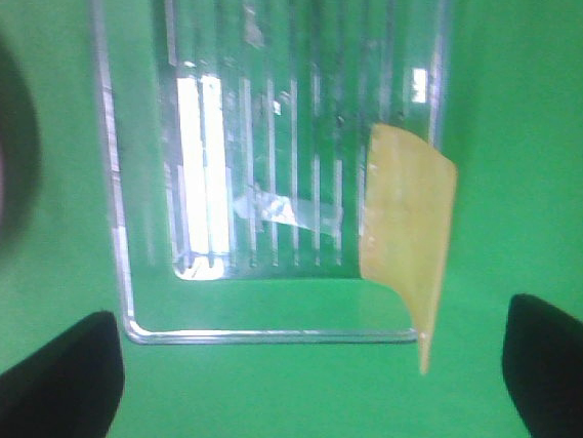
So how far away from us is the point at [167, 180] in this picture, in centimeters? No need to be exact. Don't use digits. twenty-six centimetres
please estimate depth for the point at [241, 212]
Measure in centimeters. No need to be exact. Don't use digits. twenty-six centimetres
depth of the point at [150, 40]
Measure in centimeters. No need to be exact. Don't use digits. twenty-four centimetres
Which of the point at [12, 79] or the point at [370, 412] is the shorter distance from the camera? the point at [12, 79]
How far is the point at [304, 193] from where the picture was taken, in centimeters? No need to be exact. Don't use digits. twenty-five centimetres
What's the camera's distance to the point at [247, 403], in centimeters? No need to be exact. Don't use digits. thirty centimetres
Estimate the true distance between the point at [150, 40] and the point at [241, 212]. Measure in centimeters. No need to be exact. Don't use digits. nine centimetres
